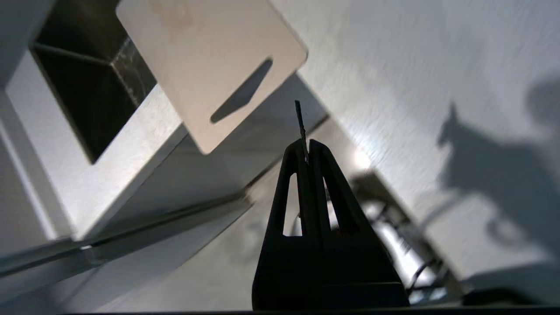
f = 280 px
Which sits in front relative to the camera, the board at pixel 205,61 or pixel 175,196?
The board at pixel 205,61.
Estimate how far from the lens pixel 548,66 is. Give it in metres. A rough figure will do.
About 0.30 metres.
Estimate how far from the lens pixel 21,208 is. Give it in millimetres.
About 702 millimetres.
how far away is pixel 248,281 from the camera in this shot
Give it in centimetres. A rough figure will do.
About 142 centimetres.
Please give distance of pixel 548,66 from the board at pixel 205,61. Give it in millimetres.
About 468 millimetres.
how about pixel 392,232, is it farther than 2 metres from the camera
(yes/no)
No.
